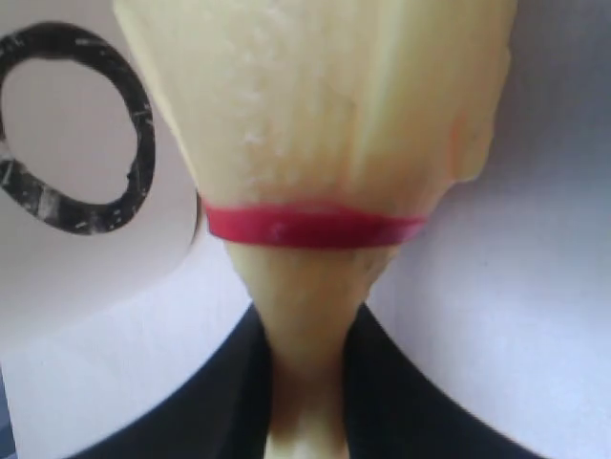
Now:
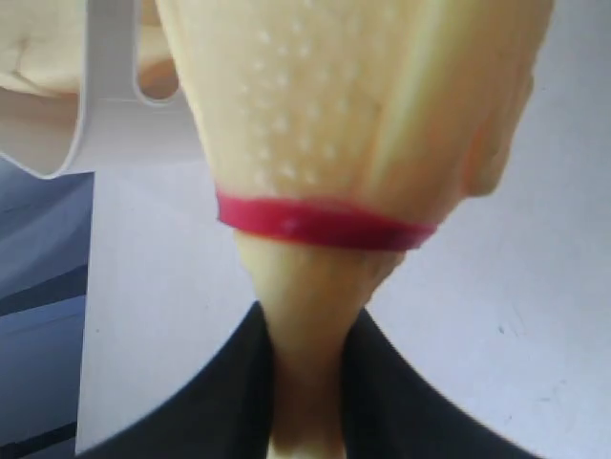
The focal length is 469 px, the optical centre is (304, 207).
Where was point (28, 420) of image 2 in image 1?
out of view
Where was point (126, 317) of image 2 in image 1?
out of view
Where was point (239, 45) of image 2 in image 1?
moved
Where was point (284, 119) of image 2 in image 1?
moved
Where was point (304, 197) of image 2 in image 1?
moved
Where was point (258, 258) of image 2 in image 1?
moved
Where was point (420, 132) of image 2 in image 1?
moved
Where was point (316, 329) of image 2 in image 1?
moved
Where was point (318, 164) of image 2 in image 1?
moved
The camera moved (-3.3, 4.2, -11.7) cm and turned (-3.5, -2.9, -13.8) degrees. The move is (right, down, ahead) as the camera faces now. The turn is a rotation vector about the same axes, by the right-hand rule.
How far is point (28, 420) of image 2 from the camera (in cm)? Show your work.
Same point in image 1: out of view, so can't triangulate
Depth ~ 87.0 cm
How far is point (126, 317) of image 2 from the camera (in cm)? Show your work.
Same point in image 1: out of view, so can't triangulate
Depth ~ 52.5 cm
